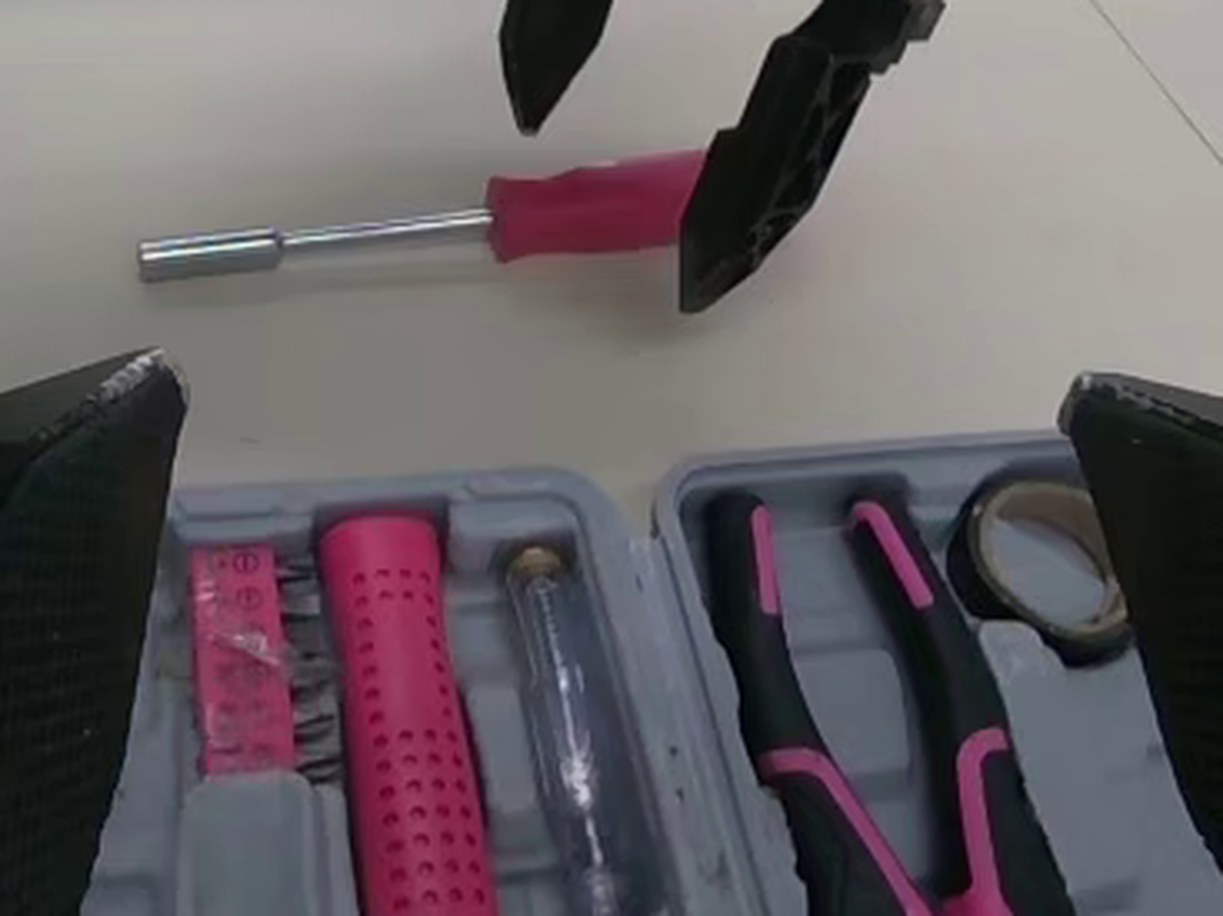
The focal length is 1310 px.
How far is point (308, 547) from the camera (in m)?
0.259
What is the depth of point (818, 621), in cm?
27.1
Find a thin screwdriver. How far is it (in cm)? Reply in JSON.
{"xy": [624, 204], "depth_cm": 33.5}
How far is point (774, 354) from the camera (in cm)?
33.0
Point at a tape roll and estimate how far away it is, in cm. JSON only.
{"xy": [1054, 504], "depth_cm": 29.2}
